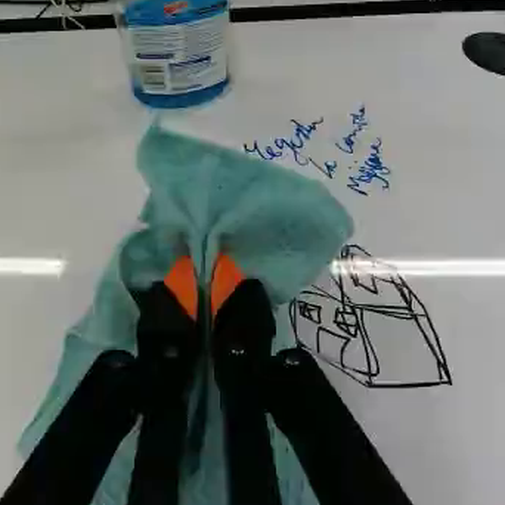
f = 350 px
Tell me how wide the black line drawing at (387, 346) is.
Around 10.2 cm across.
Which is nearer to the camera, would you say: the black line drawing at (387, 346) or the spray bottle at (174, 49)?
The black line drawing is closer.
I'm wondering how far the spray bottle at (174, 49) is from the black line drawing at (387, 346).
It's about 30.8 cm.
